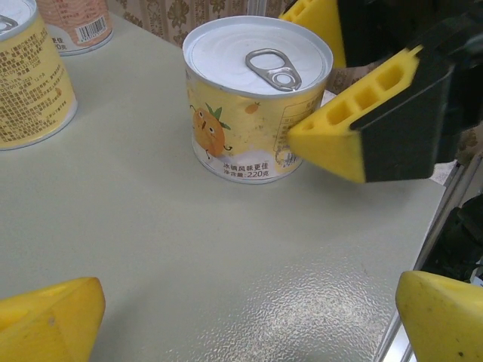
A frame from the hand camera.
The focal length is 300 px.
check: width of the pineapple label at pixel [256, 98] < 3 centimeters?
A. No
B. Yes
A
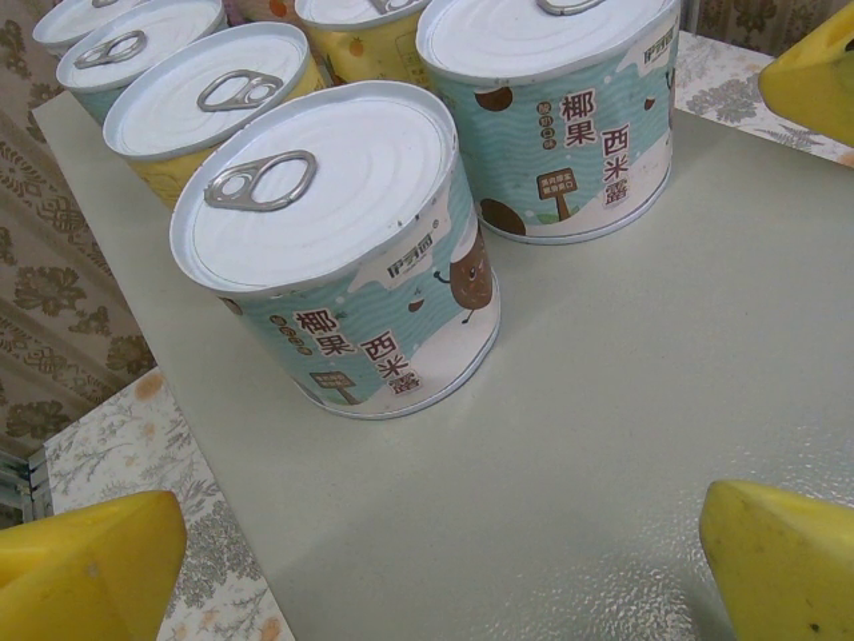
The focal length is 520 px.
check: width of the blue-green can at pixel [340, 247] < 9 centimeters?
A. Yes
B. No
A
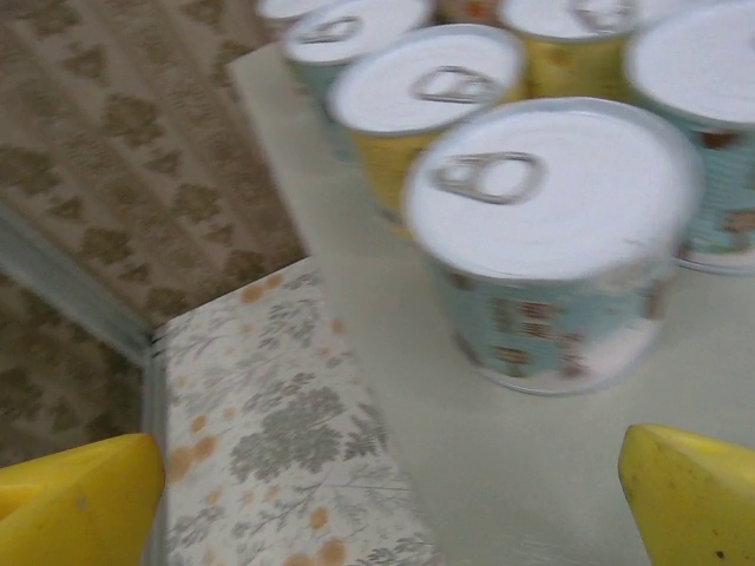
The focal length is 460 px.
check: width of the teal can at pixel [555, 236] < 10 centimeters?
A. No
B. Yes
B
